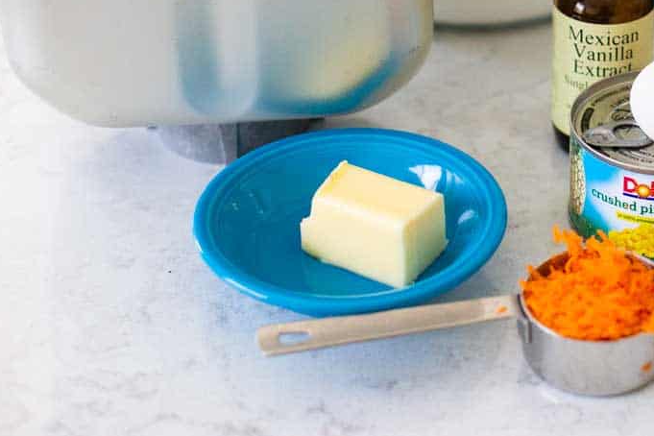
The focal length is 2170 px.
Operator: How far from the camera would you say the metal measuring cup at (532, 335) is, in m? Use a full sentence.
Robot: From the lens, the metal measuring cup at (532, 335) is about 0.893 m away.
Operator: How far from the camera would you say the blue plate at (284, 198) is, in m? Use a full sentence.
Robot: From the lens, the blue plate at (284, 198) is about 0.991 m away.
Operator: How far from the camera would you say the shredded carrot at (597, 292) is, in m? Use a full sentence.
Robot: From the lens, the shredded carrot at (597, 292) is about 0.894 m away.
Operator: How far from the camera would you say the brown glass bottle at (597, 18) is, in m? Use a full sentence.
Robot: From the lens, the brown glass bottle at (597, 18) is about 1.006 m away.
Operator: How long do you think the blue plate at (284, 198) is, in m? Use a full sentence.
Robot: Judging from the image, the blue plate at (284, 198) is about 0.140 m long.
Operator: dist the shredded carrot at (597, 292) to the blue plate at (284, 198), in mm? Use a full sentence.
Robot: In the real scene, the shredded carrot at (597, 292) and the blue plate at (284, 198) are separated by 174 mm, point to point.
